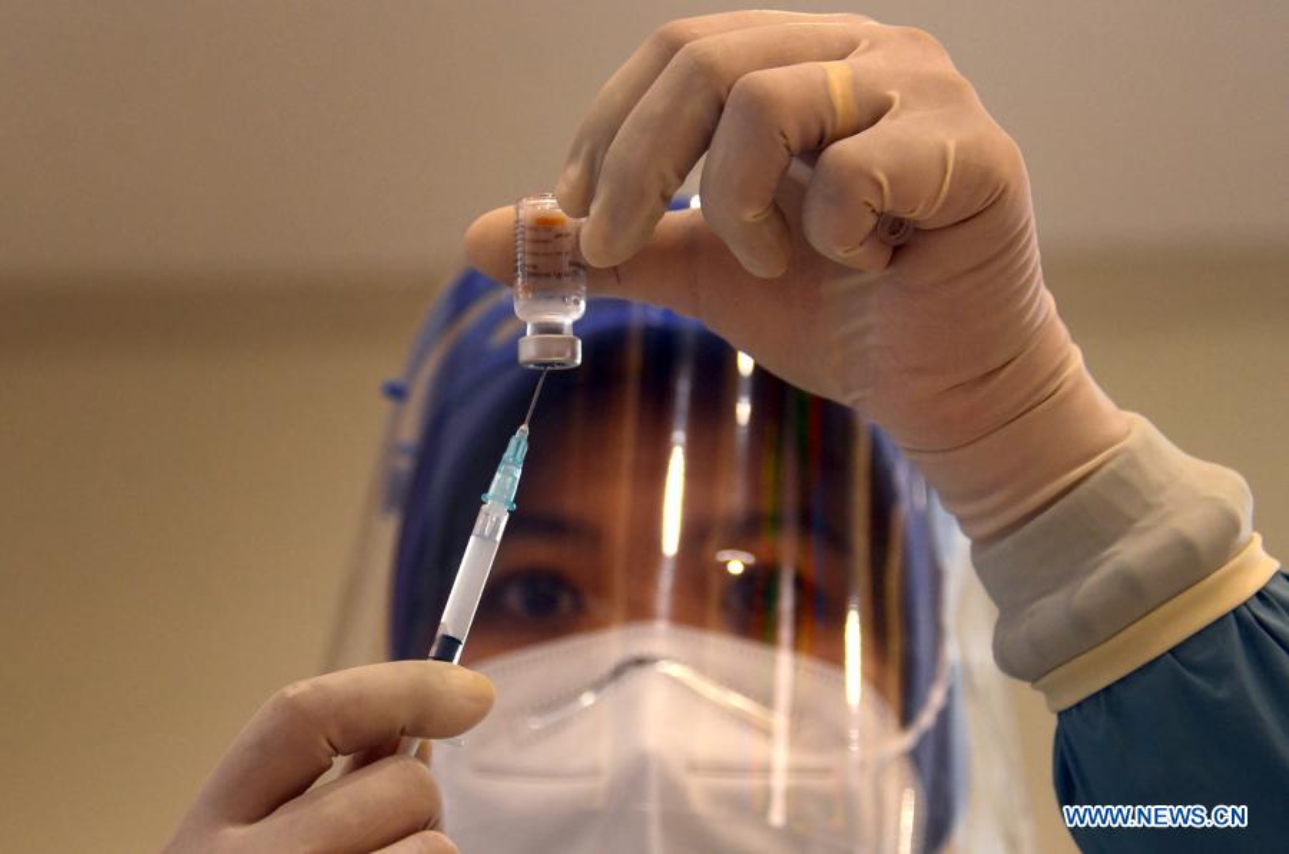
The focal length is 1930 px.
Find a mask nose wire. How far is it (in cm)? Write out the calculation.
Location: (662, 669)
Edge pixels: (524, 721), (774, 712)
Size in the image = √((774 - 524)² + (721 - 712)²) = 250 px
Physical size ≈ 7.1 cm
Distance = focal length · physical size / size in the image = 1930 · 7.1 / 250 = 54.8 cm
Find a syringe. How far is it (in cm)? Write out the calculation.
Location: (479, 555)
Edge pixels: (407, 755), (544, 371)
Size in the image = √((544 - 407)² + (755 - 371)²) = 408 px
Physical size ≈ 8.8 cm
Distance = focal length · physical size / size in the image = 1930 · 8.8 / 408 = 41.6 cm
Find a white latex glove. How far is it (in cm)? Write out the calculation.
Location: (828, 252)
Edge pixels: (622, 69), (1103, 453)
Size in the image = √((1103 - 622)² + (453 - 69)²) = 615 px
Physical size ≈ 14.2 cm
Distance = focal length · physical size / size in the image = 1930 · 14.2 / 615 = 44.6 cm
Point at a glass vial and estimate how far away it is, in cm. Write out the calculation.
Location: (547, 282)
Edge pixels: (542, 194), (553, 368)
Size in the image = √((553 - 542)² + (368 - 194)²) = 174 px
Physical size ≈ 4.1 cm
Distance = focal length · physical size / size in the image = 1930 · 4.1 / 174 = 45.5 cm
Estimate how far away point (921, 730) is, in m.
0.561
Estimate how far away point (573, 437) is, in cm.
57.6
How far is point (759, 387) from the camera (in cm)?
58.2
